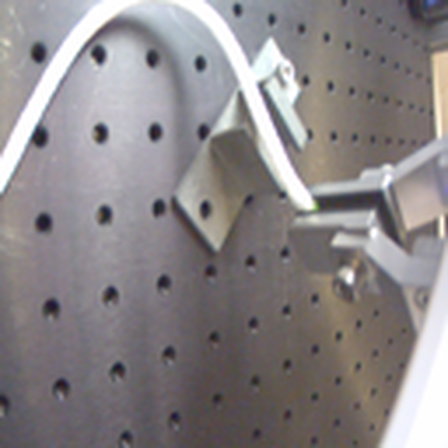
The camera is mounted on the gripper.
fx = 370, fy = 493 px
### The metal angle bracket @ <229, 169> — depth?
Approximately 173 millimeters.

